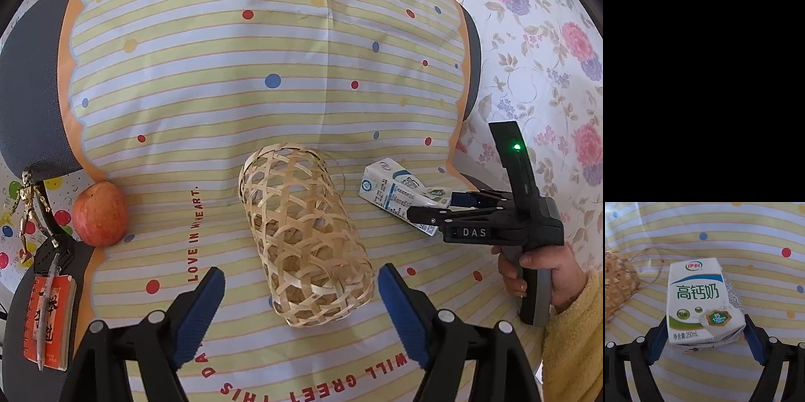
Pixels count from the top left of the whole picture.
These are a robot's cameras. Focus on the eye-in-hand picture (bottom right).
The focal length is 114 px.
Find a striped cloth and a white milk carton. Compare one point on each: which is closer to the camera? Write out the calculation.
Striped cloth: pixel (723, 222), depth: about 12.5 cm
White milk carton: pixel (699, 303), depth: about 10.5 cm
Comparison: 10.5 < 12.5
Closer to the camera: white milk carton
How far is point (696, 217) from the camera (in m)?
0.13
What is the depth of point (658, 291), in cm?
16.7
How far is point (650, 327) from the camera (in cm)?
12.8
